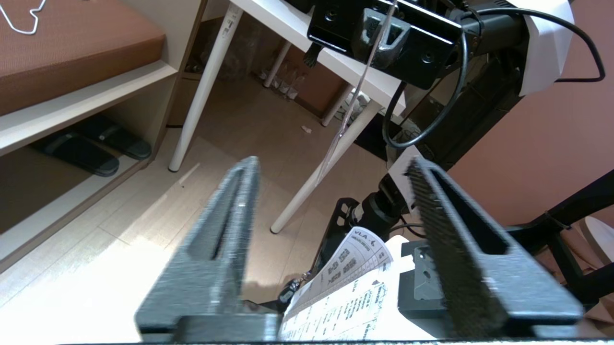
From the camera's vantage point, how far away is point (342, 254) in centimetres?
41.1

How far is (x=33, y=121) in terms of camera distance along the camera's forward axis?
57.0cm

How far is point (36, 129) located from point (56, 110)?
66mm

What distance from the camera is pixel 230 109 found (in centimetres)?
167.6

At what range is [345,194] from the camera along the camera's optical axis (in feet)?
5.688

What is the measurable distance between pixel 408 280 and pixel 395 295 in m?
0.020

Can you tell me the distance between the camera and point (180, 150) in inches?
44.79

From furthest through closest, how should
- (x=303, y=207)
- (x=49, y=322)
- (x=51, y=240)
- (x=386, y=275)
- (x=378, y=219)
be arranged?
(x=303, y=207) → (x=51, y=240) → (x=49, y=322) → (x=378, y=219) → (x=386, y=275)

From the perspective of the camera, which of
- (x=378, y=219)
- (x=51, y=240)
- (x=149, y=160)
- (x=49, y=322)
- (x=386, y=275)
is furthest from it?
(x=149, y=160)

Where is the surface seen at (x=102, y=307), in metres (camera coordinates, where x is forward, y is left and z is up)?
(0.799, 0.520, -0.332)

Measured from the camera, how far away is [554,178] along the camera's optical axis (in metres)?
1.674

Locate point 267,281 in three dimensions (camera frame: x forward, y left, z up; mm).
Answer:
(1118, 135, -370)

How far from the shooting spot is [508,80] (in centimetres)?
43.7

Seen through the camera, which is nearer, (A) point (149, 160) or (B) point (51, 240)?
(B) point (51, 240)

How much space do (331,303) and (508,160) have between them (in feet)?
5.623

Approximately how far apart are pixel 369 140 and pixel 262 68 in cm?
88.4

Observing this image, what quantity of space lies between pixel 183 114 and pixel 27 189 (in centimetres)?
62.1

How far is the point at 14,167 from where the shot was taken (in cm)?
84.6

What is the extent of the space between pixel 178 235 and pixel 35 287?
38.3 cm

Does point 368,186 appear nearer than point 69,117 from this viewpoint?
No

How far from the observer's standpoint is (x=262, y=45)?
1.821m

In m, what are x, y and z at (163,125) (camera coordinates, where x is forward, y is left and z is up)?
(1.087, 0.494, 0.185)

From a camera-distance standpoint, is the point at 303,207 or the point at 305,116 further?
the point at 305,116
